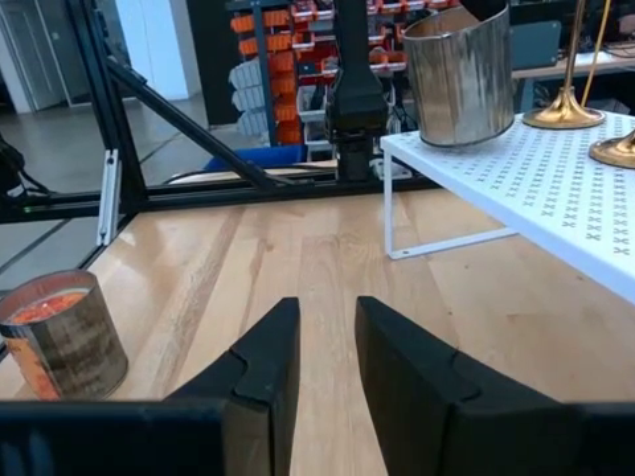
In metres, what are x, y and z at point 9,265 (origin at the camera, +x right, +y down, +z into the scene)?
(-1.793, 0.158, 2.355)

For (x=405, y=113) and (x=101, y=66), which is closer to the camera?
(x=101, y=66)

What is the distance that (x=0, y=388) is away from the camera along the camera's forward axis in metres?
0.346

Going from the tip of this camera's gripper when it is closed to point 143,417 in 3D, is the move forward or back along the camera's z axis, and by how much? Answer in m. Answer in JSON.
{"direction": "back", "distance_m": 0.076}

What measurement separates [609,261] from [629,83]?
284.6 centimetres

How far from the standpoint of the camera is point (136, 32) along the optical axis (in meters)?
4.448

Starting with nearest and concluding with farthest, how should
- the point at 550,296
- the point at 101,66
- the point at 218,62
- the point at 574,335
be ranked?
the point at 574,335 < the point at 550,296 < the point at 101,66 < the point at 218,62

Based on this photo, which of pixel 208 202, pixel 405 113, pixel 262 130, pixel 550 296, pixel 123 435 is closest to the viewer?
pixel 123 435

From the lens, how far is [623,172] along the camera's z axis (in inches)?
11.90

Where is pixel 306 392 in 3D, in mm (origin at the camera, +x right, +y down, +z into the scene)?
(-9, 117, 326)

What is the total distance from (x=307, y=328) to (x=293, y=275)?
9.7 centimetres

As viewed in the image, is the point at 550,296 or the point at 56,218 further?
the point at 56,218

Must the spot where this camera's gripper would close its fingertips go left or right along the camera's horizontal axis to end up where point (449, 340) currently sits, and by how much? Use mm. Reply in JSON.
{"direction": "right", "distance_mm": 107}

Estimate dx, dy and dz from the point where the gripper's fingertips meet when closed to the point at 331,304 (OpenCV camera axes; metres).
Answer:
(0.011, 0.046, 0.315)

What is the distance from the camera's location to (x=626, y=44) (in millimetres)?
2398

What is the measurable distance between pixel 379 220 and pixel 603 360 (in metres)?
0.306

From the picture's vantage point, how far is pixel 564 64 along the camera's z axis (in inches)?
81.32

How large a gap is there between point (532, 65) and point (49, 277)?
2.253 metres

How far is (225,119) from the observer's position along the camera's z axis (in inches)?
176.31

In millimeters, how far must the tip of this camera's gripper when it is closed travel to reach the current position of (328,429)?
216

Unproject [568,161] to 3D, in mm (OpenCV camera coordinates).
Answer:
(184, -56, 331)

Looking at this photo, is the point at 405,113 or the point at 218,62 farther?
the point at 218,62

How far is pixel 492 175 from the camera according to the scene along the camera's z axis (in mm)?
320

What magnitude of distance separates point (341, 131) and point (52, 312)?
0.443m

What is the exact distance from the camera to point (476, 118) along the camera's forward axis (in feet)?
1.159

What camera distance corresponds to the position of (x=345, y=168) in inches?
26.17

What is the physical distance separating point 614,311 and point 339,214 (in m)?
0.336
